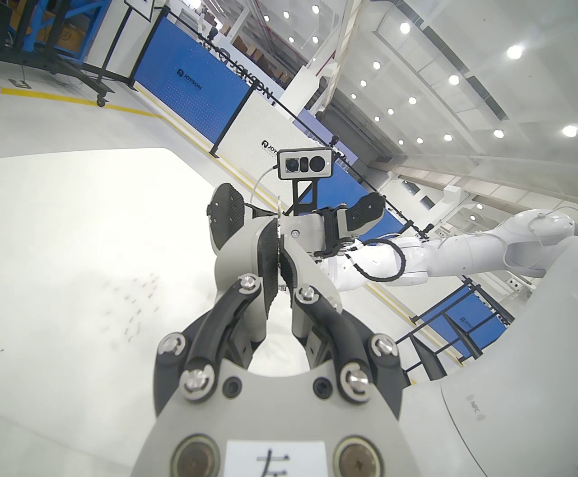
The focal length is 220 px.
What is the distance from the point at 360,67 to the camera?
16.952ft

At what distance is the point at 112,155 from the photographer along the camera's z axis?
0.453 m

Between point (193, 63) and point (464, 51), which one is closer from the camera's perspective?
point (193, 63)

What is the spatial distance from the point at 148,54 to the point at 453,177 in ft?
21.615

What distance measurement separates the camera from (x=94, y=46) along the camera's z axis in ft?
6.910

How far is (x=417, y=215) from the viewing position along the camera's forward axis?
5733 millimetres

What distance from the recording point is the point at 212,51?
2863 millimetres

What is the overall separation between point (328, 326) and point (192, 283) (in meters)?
0.339

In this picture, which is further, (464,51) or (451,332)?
(451,332)

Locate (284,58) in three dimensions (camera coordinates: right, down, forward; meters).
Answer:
(0.090, -4.927, 5.730)

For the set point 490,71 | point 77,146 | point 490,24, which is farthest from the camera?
point 490,71

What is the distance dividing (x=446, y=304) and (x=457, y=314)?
10.64 inches

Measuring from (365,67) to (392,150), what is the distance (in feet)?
7.548

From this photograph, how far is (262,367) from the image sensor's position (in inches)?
13.91

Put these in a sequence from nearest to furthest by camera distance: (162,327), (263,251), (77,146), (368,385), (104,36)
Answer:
(368,385) → (263,251) → (162,327) → (77,146) → (104,36)

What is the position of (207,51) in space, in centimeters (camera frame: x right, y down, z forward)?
(-93.4, -237.3, 261.0)

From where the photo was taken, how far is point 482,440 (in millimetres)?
270

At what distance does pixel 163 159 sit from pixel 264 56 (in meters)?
6.964

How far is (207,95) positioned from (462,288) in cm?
485.3

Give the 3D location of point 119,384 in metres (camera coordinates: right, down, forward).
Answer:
(-0.165, 0.149, 0.207)

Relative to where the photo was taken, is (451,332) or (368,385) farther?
(451,332)

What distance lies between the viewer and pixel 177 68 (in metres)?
2.730

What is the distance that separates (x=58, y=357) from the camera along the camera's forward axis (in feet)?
0.611
